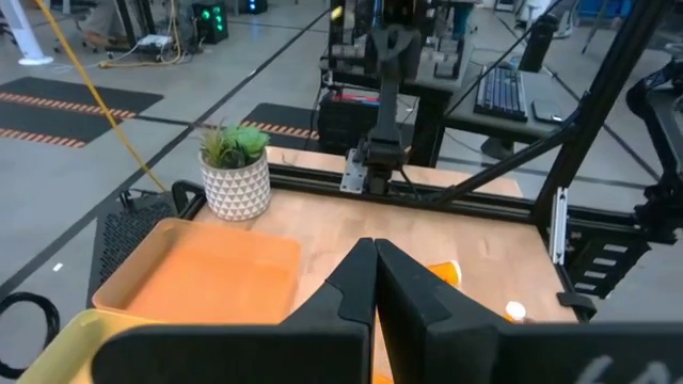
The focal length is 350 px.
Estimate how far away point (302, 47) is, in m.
4.523
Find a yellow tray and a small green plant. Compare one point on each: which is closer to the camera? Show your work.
Yellow tray: at (60, 367), depth ≈ 42.5 cm
Small green plant: at (233, 144), depth ≈ 63.7 cm
Comparison: 42.5 < 63.7
Closer to the camera: yellow tray
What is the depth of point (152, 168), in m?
2.264
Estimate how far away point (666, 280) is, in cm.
178.6
